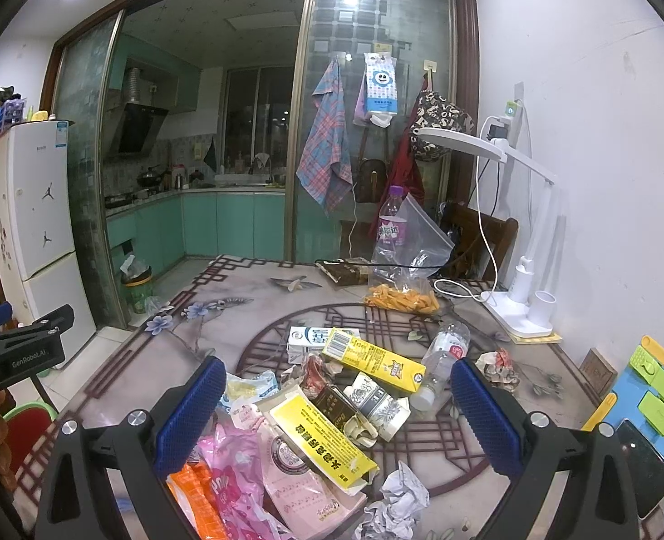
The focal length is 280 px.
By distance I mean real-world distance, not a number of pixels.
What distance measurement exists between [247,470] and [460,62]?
4.879 ft

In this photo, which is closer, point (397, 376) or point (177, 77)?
point (397, 376)

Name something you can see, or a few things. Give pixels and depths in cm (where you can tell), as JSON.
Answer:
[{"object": "white lamp", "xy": [519, 295], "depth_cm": 58.9}, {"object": "glossy floral table", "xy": [192, 340], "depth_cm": 43.0}, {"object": "yellow carton", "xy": [374, 361], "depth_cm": 33.0}, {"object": "crushed clear bottle", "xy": [442, 356]}]

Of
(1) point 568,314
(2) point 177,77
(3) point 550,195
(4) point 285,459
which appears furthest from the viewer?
(2) point 177,77

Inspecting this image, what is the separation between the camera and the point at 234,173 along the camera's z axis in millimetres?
2989

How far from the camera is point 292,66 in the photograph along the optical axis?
2.600 meters

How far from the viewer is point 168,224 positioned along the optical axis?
237.5 centimetres

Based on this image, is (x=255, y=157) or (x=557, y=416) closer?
(x=557, y=416)

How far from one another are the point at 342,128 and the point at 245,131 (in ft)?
7.814

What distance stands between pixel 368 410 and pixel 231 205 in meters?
2.683

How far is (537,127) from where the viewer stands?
570 mm

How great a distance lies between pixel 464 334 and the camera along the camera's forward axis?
1.340ft

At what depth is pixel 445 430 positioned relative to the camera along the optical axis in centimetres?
29.4

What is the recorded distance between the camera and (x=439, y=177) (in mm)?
1142

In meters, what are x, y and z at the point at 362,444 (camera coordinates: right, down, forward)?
(0.035, 0.202, 0.277)

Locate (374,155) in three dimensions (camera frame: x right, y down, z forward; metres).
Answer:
(0.178, -0.487, 1.106)

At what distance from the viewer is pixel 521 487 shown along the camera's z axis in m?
0.037

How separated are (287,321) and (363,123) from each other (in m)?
0.920
